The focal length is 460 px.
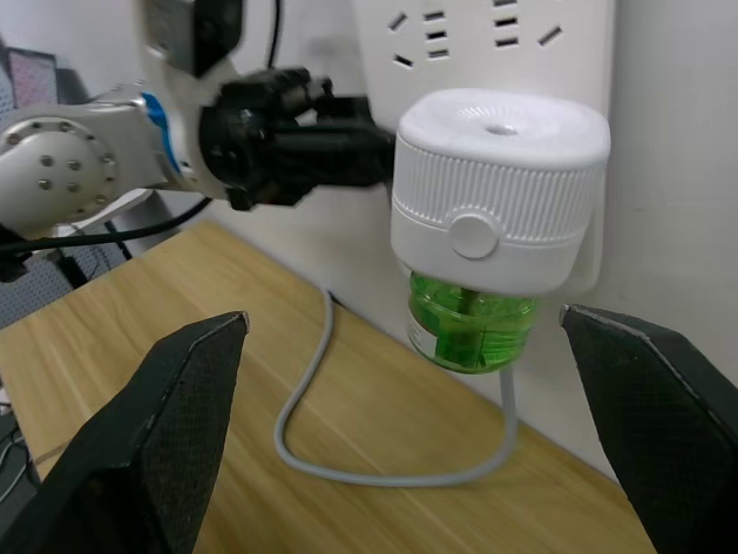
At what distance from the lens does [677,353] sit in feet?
0.237

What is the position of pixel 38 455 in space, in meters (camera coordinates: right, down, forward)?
(-0.302, 0.163, 0.413)

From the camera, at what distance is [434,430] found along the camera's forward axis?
389 mm

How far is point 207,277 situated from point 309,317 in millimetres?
175

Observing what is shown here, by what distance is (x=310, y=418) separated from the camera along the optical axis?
40.8 centimetres

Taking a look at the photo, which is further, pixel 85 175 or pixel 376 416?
pixel 376 416

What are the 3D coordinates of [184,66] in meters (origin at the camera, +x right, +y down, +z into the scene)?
(-0.080, -0.092, 0.197)

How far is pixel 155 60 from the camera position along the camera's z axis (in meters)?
0.194

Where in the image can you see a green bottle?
(473, 329)

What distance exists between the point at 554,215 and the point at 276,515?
32.3 centimetres

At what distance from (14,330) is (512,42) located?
65.6 centimetres

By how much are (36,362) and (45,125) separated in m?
0.401

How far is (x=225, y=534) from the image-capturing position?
0.341 metres

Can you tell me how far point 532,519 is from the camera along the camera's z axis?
1.072 feet

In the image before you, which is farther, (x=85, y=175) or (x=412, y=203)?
(x=85, y=175)

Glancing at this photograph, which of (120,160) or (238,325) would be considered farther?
(120,160)

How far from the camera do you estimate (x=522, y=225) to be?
12.3 centimetres

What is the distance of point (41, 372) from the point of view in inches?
19.72
